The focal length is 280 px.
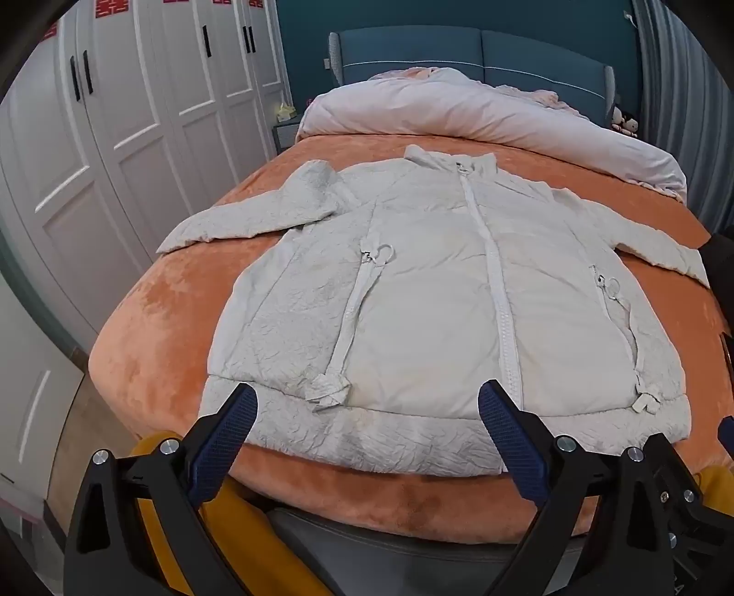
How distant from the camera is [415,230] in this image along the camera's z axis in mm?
343

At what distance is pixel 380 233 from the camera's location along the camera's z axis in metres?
0.360

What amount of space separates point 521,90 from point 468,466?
6.096ft

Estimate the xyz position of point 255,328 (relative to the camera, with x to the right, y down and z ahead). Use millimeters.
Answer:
(-110, 19, 260)

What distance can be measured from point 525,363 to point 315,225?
351 millimetres

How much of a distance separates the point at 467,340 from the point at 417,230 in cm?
17.4

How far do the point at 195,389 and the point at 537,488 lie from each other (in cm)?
29.7

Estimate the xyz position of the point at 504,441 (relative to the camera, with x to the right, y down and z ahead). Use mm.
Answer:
(47, 46, 82)

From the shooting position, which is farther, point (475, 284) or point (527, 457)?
point (475, 284)

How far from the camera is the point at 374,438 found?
0.184 m

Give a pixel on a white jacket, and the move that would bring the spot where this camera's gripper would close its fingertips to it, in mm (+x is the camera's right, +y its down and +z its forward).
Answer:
(426, 293), offset (55, -49, 135)

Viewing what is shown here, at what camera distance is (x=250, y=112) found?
131.8cm

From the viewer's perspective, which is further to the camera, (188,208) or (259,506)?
(188,208)

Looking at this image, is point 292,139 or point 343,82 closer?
point 343,82

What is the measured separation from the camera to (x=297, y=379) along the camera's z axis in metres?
0.217

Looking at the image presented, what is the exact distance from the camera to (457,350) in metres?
0.215

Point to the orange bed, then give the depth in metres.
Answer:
(152,312), 0.337 metres

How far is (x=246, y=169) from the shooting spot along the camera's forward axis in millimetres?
1439

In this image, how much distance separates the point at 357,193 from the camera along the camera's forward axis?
49.6 cm
